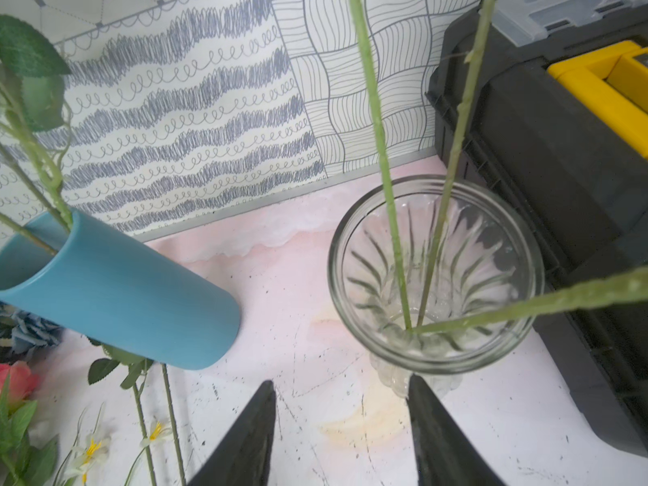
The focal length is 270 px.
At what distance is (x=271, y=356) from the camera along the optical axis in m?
0.35

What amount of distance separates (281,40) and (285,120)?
0.10 m

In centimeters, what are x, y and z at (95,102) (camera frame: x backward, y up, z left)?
(-34.6, 16.1, 27.9)

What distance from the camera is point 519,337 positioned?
0.344ft

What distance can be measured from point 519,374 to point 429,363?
9.37 inches

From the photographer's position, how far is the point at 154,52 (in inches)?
12.23

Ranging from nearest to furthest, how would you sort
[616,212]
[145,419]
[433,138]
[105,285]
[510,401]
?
[616,212], [105,285], [510,401], [145,419], [433,138]

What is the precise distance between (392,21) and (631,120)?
0.826ft

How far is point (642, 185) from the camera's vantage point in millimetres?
151

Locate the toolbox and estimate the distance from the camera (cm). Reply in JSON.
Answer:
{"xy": [585, 168], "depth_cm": 17.4}

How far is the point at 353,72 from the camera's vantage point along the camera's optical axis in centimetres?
35.0

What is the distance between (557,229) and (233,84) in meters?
0.38

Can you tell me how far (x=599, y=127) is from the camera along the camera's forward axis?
0.17m

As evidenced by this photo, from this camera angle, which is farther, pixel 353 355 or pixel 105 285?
pixel 353 355

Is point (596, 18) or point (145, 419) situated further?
point (145, 419)

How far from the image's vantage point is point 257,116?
383 mm

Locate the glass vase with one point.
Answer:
(437,181)

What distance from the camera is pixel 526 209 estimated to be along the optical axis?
0.754 feet

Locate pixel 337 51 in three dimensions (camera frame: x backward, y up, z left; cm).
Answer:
(-32.9, 22.0, -1.7)
